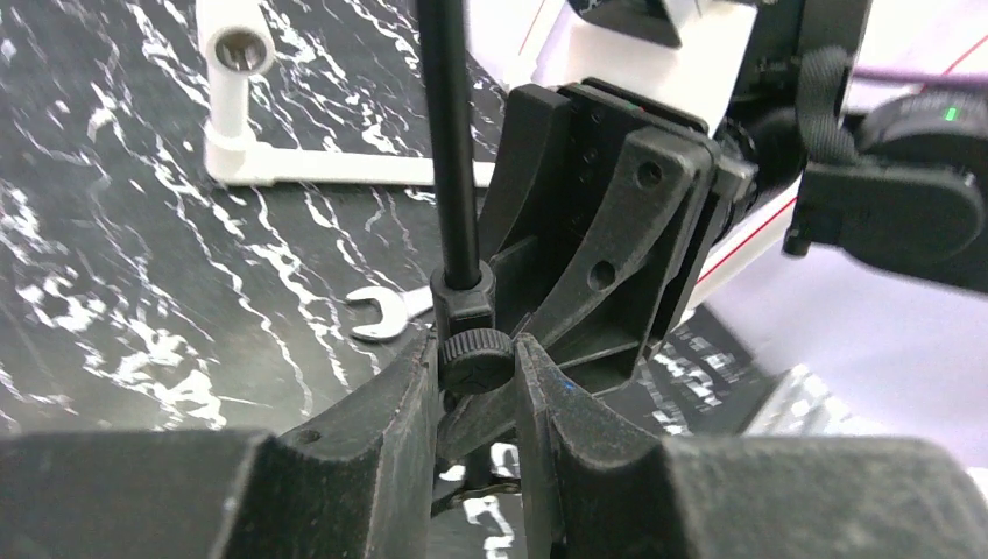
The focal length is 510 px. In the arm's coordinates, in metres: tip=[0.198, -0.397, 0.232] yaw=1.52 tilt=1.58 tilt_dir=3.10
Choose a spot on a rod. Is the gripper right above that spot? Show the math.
Rod: pixel (458, 224)
Where the gripper would land: (476, 344)
Offset right in the image ≈ -0.020 m
Offset up in the image ≈ 0.010 m
Image right, in the arm's axes = (cos(yaw), sin(yaw)) = (cos(1.52), sin(1.52)) = (0.051, 0.999)
Image up, in the arm's axes = (-sin(yaw), cos(yaw)) = (-0.999, 0.051)
Move = offset right × image right + offset up × image up = -0.020 × (0.051, 0.999) + 0.010 × (-0.999, 0.051) = (-0.011, -0.019) m
New position = tip + move = (0.198, -0.397) + (-0.011, -0.019) = (0.187, -0.416) m
Length of the move = √((-0.011)² + (-0.019)²) = 0.022 m
Lined up (within 0.02 m)? 0.022 ≥ 0.02, so no
